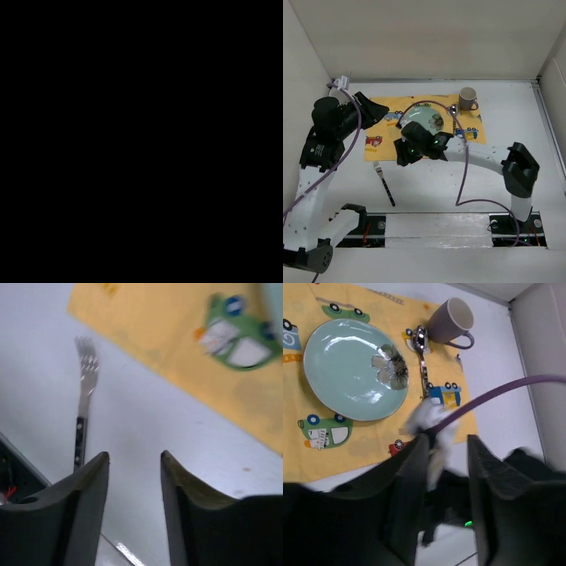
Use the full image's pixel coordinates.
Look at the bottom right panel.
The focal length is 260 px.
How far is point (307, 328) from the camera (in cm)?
44.4
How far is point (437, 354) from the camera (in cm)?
63.6
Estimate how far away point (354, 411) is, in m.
0.45
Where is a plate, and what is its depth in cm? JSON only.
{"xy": [352, 370], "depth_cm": 47.7}
